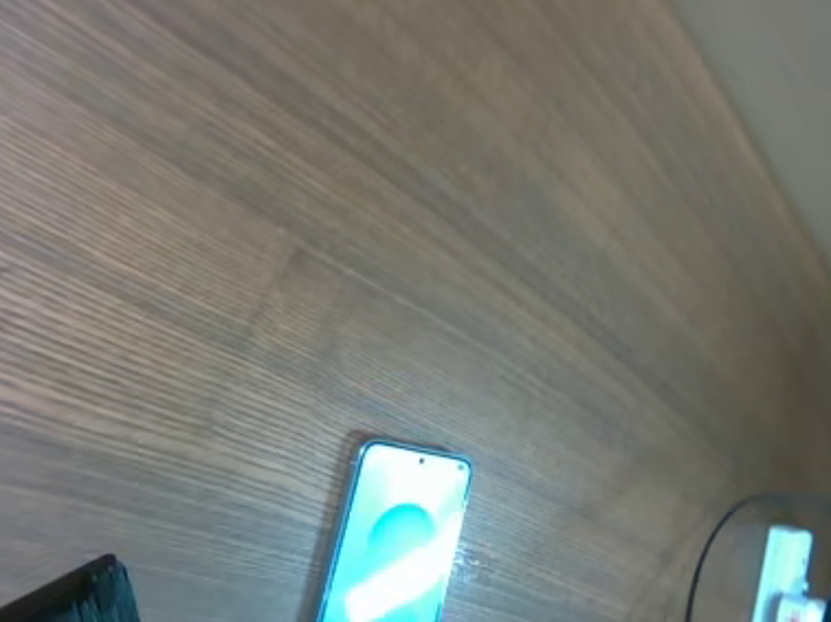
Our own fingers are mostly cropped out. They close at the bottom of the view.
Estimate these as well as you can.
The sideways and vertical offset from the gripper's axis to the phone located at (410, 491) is 0.04 m to the left and 0.14 m down.
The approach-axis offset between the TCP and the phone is 0.20 m.
